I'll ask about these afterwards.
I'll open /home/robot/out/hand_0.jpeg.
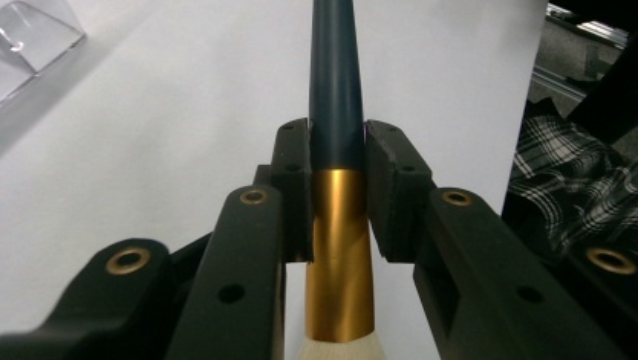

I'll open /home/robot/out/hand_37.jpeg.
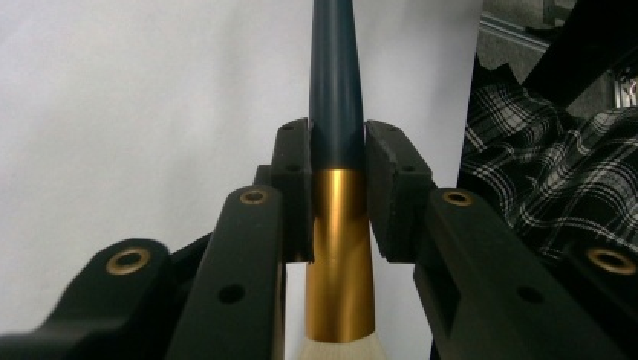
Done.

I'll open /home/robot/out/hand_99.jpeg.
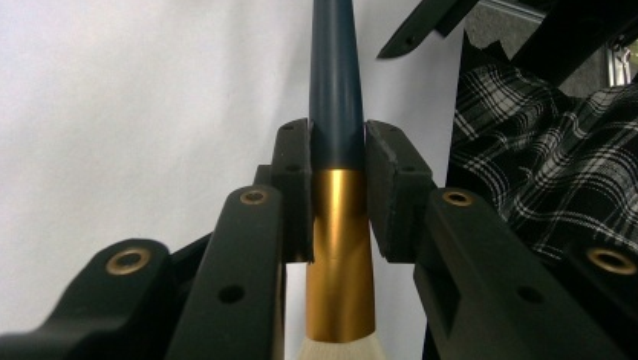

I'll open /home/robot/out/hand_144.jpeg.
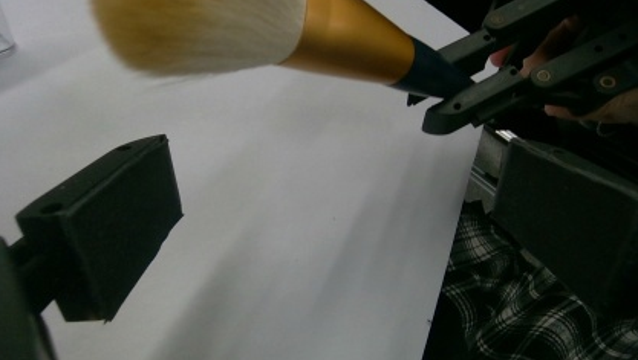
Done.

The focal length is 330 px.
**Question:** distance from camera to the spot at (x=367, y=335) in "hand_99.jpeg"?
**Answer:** 8.8 centimetres.

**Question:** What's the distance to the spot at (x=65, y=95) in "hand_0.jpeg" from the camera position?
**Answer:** 19.9 centimetres.

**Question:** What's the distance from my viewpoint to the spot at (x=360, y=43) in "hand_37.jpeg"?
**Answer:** 22.8 centimetres.

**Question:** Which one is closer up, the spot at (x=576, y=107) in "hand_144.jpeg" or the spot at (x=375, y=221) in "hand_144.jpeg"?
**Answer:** The spot at (x=576, y=107) in "hand_144.jpeg".

